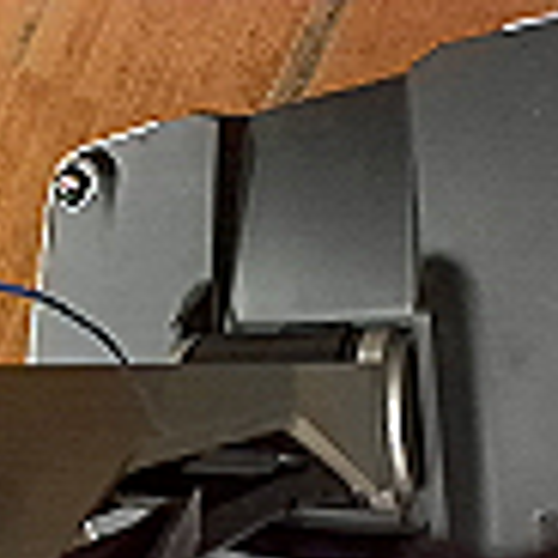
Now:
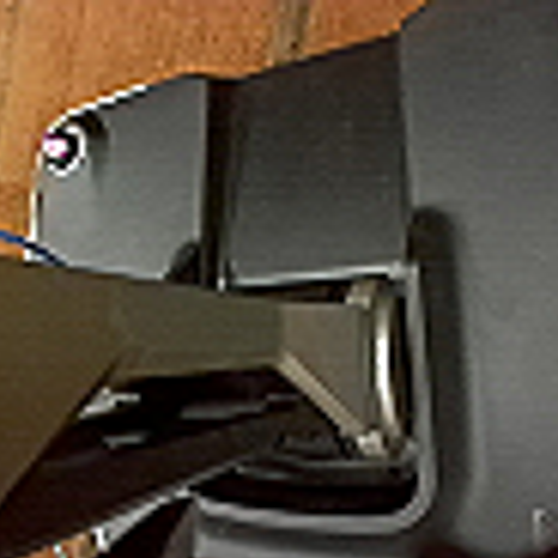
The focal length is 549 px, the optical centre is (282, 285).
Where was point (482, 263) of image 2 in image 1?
[493, 312]
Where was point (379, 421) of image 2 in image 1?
[390, 478]
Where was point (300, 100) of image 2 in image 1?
[310, 139]
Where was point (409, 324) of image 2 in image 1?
[421, 375]
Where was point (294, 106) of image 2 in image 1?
[303, 145]
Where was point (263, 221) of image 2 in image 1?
[273, 261]
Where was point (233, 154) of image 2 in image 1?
[243, 193]
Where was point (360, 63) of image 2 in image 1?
[370, 105]
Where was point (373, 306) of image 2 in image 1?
[385, 359]
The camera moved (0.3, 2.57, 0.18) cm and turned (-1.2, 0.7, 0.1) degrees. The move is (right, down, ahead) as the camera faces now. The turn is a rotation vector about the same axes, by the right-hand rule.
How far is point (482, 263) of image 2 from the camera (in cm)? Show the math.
In image 1: (493, 312)
Lens distortion: small
With the camera's turn undone = (493, 312) rotated by (1.2, -0.7, -0.1) degrees = (485, 300)
Disparity in y = 300 - 263 = 37 px
Pixels from centre = 300 - 285 = 15 px
Depth = (focal length * move down - pixels from centre * move ahead) / disparity = (549 * 2.57 - 15 * 0.18) / 37 = (1410.93 - 2.7) / 37 = 1408.23 / 37 = 38.1 cm
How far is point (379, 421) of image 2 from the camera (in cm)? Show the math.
In image 1: (390, 478)
Lens distortion: small
With the camera's turn undone = (390, 478) rotated by (1.2, -0.7, -0.1) degrees = (383, 465)
Disparity in y = 465 - 421 = 44 px
Pixels from centre = 465 - 285 = 180 px
Depth = (focal length * move down - pixels from centre * move ahead) / disparity = (549 * 2.57 - 180 * 0.18) / 44 = (1410.93 - 32.4) / 44 = 1378.53 / 44 = 31.3 cm
